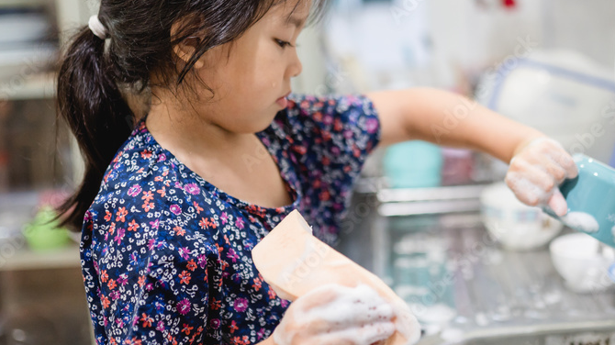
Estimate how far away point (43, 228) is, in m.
1.850
